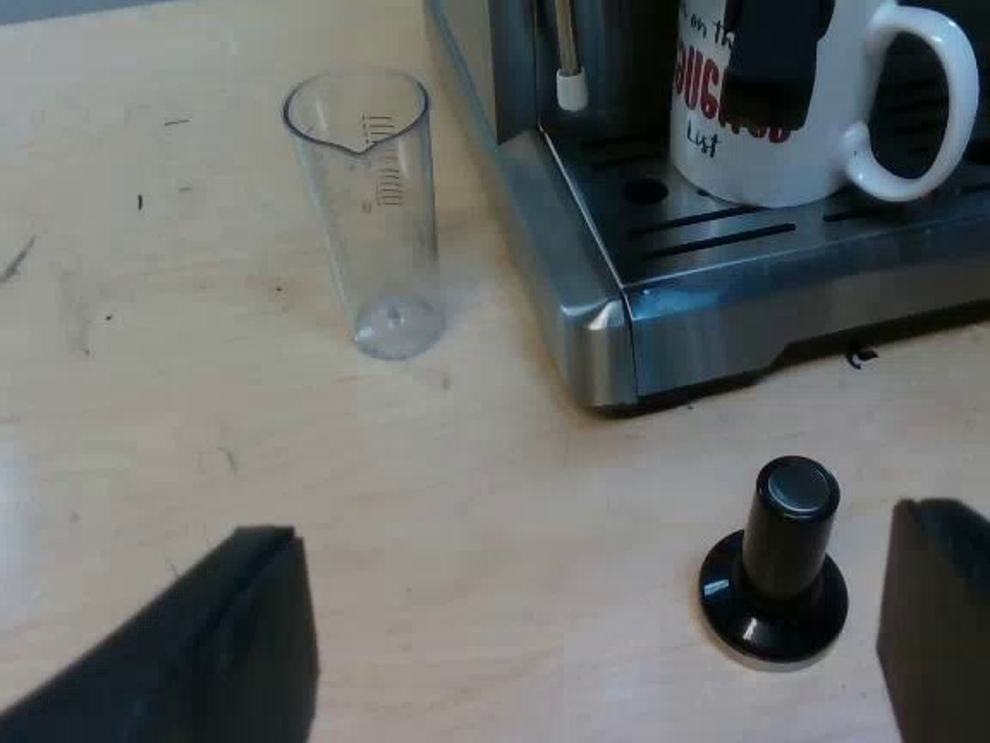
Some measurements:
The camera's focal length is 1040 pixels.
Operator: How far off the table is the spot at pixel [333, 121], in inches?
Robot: The spot at pixel [333, 121] is 3.8 inches above the table.
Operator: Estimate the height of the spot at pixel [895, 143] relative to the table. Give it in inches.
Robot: The spot at pixel [895, 143] is 2.2 inches above the table.
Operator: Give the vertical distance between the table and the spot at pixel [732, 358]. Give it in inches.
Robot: Relative to the table, the height of the spot at pixel [732, 358] is 1.0 inches.
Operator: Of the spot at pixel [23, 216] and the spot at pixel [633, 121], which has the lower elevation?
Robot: The one that's lower is the spot at pixel [23, 216].
